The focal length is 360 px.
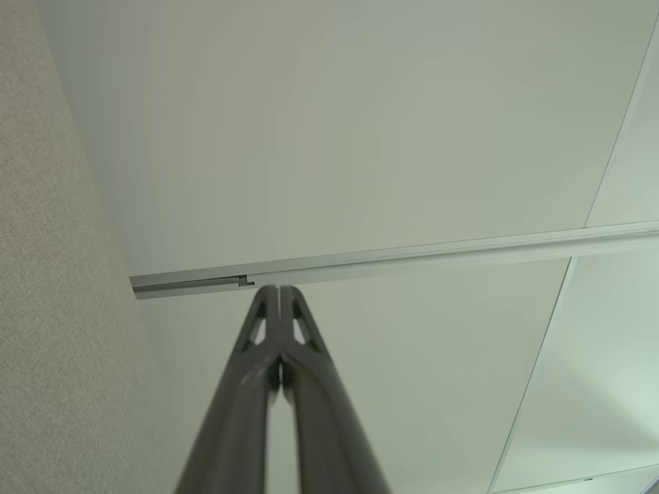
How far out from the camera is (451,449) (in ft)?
3.789

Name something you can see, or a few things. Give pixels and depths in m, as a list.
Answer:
- metal rail (442,251): 0.809 m

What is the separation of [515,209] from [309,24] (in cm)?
53.8

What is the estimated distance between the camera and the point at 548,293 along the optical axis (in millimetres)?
915

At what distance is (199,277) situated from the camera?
29.29 inches

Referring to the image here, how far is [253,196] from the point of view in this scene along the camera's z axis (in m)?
0.688

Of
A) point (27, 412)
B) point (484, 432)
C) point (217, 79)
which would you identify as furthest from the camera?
point (484, 432)

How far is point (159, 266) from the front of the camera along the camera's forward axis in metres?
0.711

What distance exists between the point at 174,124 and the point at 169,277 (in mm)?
313

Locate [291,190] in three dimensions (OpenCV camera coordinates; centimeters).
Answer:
(-7.4, -10.6, 69.9)

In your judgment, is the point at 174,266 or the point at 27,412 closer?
the point at 27,412

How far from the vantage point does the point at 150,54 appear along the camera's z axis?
21.37 inches

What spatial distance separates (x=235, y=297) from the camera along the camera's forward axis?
0.790 m

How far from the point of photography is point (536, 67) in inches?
26.58

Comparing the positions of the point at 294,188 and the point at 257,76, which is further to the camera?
the point at 294,188

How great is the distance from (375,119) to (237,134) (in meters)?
0.246

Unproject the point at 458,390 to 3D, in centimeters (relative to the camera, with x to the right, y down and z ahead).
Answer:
(35.7, 40.2, 102.8)

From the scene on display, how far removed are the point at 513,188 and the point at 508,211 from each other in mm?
49
